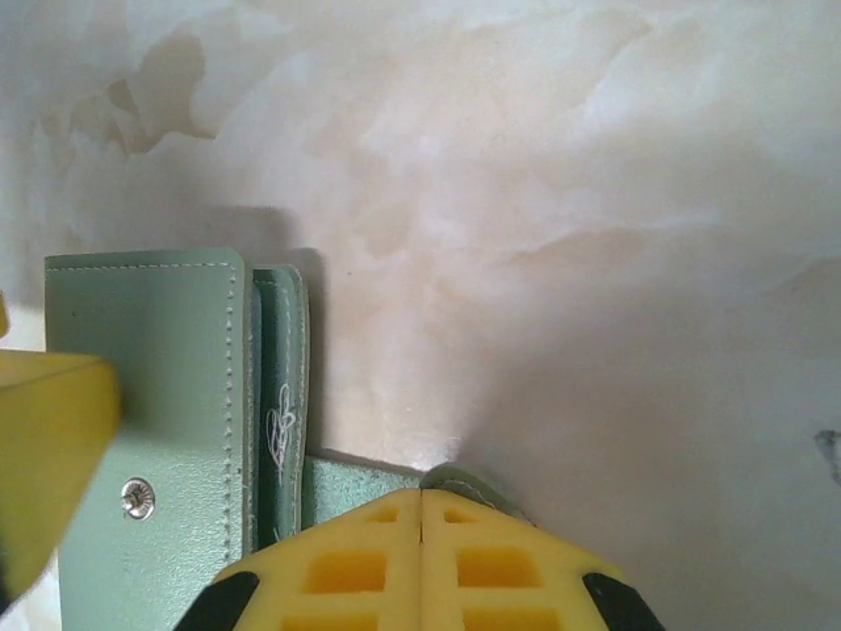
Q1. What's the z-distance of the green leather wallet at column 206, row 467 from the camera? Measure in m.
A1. 0.103

